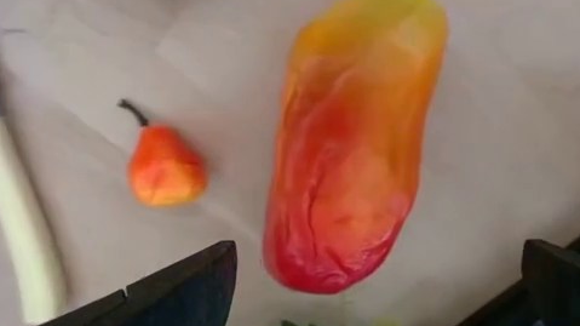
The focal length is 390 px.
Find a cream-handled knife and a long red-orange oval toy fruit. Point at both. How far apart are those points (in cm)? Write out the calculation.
Cream-handled knife: pixel (6, 205), depth ≈ 18.0 cm
Long red-orange oval toy fruit: pixel (350, 139), depth ≈ 12.5 cm
Offset across the image ≈ 16.0 cm
Depth offset = 18.0 - 12.5 = 5.5 cm
Total distance = √(offset across the image² + depth offset²) = √(16.0² + 5.5²) = 16.9 cm
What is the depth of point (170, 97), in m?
0.167
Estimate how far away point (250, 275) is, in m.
0.207
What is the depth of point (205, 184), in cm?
17.0
